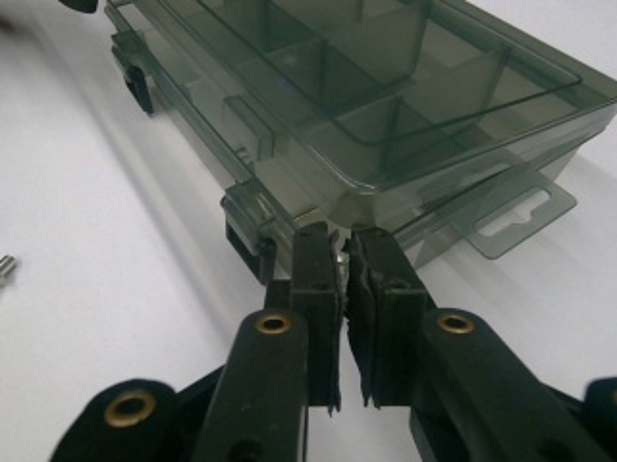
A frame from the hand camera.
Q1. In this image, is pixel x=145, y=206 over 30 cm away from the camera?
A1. nope

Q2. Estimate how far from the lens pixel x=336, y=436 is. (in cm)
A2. 12.5 cm

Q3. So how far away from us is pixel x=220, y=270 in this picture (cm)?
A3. 15.8 cm

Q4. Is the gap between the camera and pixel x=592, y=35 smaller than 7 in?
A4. nope

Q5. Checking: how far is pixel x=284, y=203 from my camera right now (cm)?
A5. 10.8 cm

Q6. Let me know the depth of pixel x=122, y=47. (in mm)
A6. 190 mm

